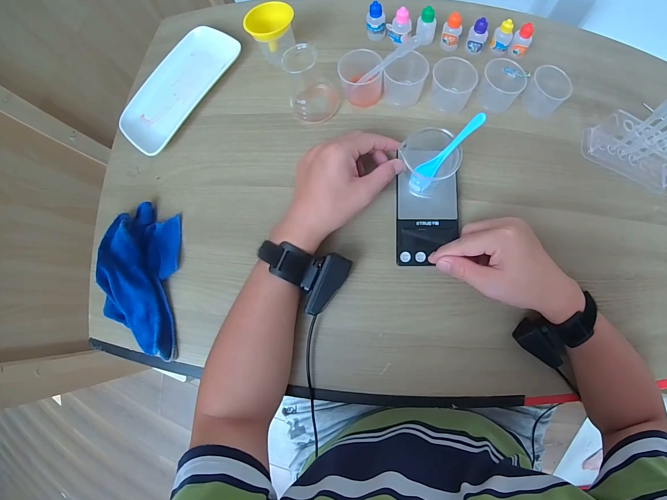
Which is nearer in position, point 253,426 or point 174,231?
point 253,426

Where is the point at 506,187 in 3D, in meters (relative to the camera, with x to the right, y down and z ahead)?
(0.210, -0.078, 0.388)

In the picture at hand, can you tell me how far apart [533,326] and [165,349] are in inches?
17.88

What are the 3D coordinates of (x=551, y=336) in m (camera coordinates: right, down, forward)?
(0.233, 0.096, 0.318)

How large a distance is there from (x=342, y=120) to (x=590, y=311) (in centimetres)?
37.3

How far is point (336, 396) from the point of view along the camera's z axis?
0.398 metres

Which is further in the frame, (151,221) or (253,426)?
(151,221)

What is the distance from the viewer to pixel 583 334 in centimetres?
28.6

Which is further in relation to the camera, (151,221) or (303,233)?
(151,221)

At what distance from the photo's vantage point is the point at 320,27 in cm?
46.9

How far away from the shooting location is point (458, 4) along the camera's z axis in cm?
44.8

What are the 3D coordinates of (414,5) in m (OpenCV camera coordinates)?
(0.111, -0.406, 0.467)

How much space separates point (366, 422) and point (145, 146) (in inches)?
20.40

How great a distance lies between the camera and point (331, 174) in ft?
1.139

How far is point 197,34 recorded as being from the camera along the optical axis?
0.468 metres

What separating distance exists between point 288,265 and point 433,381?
212 millimetres

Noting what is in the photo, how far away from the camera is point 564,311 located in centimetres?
29.2

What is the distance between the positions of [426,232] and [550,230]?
0.162m

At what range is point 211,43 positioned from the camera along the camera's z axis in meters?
0.462

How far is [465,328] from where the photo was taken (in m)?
0.380

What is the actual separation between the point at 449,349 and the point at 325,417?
0.817ft
